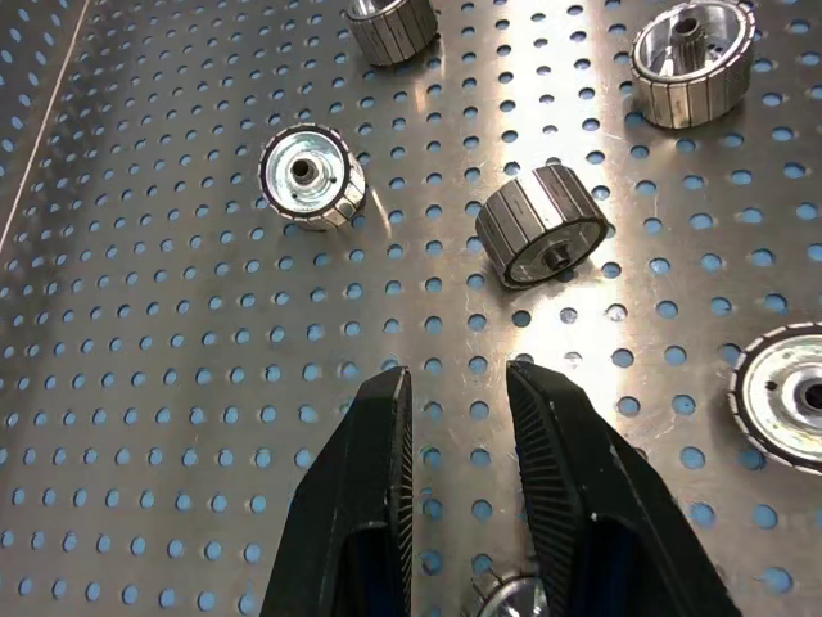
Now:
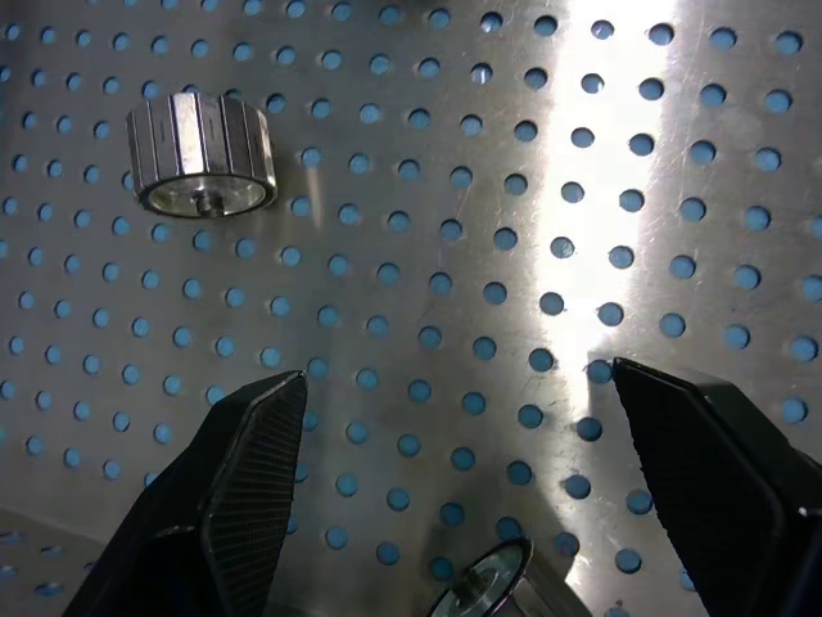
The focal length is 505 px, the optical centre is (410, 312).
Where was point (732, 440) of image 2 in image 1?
on the gripper
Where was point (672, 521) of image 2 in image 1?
on the gripper
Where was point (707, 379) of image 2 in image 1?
on the gripper
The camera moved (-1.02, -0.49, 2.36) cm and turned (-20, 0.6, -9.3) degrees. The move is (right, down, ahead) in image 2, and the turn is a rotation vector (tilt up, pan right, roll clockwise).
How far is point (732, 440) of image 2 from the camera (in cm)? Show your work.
Match in image 1: it moves with the camera, so can't triangulate
Depth ≈ 6.8 cm
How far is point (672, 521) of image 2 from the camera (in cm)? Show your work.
Match in image 1: it moves with the camera, so can't triangulate
Depth ≈ 8.2 cm
